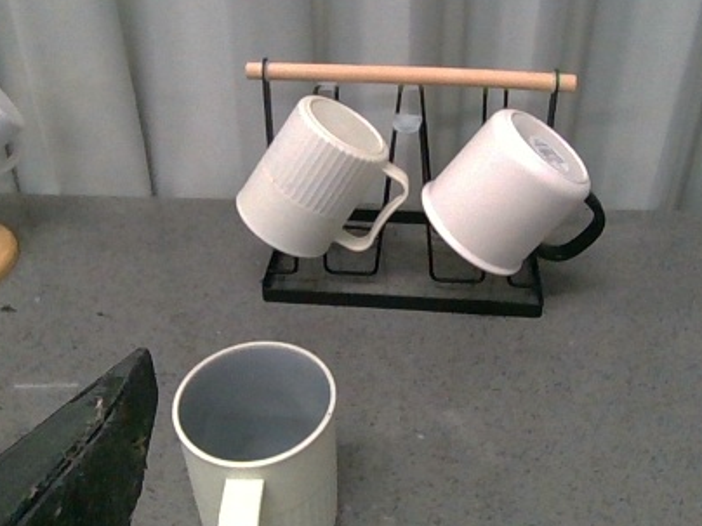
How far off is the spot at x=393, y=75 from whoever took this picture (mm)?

About 518 millimeters from the camera.

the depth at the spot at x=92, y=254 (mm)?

Maybe 628 millimeters.

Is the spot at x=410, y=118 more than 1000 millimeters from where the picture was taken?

nope

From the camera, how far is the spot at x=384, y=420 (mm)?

Its depth is about 464 millimeters.

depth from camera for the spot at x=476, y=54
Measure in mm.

The depth is 643 millimeters.

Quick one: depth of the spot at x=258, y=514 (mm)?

320 millimeters.

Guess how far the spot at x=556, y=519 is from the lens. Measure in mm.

The camera is 401 millimeters from the spot at x=556, y=519.

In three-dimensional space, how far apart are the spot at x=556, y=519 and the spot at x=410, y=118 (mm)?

Just about 275 millimeters.

